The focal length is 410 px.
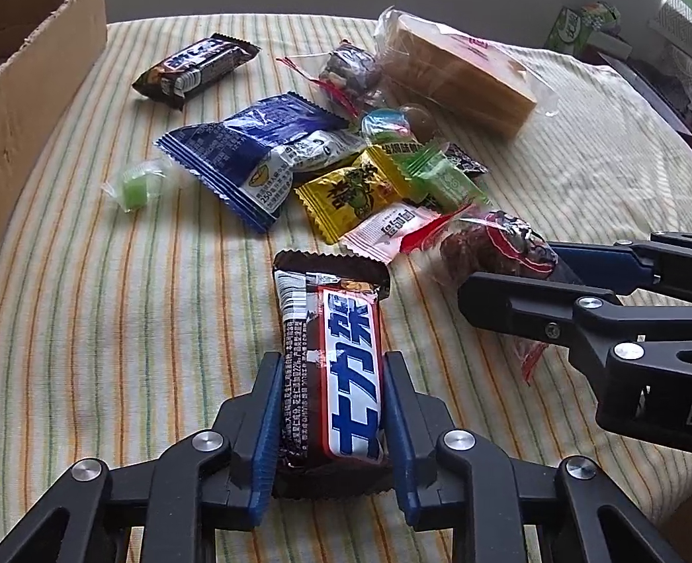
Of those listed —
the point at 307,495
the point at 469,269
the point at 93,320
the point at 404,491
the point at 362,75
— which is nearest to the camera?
the point at 404,491

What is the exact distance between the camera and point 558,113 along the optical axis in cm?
29.0

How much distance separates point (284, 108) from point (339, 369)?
0.14 m

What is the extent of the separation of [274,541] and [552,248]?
143 millimetres

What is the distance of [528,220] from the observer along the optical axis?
19.6 centimetres

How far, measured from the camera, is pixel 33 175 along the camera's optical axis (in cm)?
14.8

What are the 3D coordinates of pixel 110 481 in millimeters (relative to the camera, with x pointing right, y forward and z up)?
(-46, 64, -40)

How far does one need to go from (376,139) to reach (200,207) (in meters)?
0.09

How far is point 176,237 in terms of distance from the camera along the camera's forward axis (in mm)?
148

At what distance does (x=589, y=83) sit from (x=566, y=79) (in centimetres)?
4.5

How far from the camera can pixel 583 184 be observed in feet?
0.77

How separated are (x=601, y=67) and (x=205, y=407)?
576mm

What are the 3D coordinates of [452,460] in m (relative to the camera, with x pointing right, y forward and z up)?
(0.021, 0.074, -0.036)

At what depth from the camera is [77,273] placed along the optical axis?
128 mm

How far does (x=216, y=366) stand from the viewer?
0.12 meters

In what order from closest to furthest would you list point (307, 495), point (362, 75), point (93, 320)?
point (307, 495) < point (93, 320) < point (362, 75)

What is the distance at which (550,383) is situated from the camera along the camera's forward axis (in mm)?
145

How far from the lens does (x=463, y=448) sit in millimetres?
76

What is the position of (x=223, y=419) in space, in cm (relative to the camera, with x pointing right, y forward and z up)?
(-2.8, 8.7, -3.2)

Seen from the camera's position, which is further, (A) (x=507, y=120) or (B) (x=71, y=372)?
(A) (x=507, y=120)

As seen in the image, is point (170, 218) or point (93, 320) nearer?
point (93, 320)

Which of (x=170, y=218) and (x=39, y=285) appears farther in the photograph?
(x=170, y=218)

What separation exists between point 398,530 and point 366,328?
6.4 cm
